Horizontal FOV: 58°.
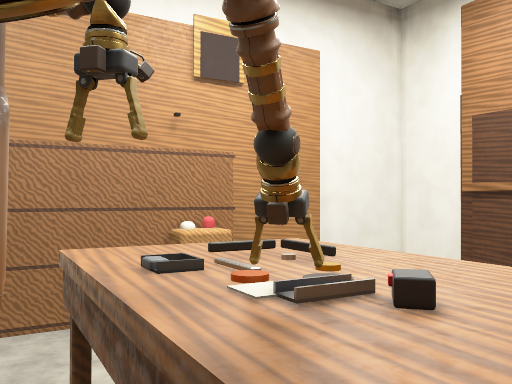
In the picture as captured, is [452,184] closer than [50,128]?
No

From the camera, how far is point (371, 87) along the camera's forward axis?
18.661ft

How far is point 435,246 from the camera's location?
5.459 meters

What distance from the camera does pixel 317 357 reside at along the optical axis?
49.2cm

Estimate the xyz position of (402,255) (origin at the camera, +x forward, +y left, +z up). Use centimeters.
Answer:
(137.4, -43.7, -18.9)

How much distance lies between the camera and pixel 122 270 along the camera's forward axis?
107.9 centimetres

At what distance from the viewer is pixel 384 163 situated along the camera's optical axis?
5.783m

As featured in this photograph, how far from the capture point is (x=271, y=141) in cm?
70.9

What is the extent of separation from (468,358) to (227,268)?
0.689 m

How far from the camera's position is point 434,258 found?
130.7 cm

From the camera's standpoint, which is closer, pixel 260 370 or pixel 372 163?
pixel 260 370

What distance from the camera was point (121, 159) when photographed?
352.8 centimetres

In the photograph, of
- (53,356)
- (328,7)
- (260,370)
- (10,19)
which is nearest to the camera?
(10,19)

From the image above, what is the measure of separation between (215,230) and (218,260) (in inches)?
97.74

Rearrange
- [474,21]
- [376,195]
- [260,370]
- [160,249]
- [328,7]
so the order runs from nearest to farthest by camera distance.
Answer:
1. [260,370]
2. [160,249]
3. [474,21]
4. [328,7]
5. [376,195]

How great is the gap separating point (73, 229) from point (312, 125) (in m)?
2.799

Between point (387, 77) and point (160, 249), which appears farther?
point (387, 77)

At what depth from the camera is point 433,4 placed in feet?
18.090

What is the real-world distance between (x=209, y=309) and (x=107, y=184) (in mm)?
2973

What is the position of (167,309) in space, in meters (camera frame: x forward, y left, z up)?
(0.702, 0.135, -0.179)

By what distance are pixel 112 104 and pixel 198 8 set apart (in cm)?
136.6

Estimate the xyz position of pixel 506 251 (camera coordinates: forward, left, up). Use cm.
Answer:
(459.0, -249.7, -59.3)

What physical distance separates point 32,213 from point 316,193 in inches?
115.14
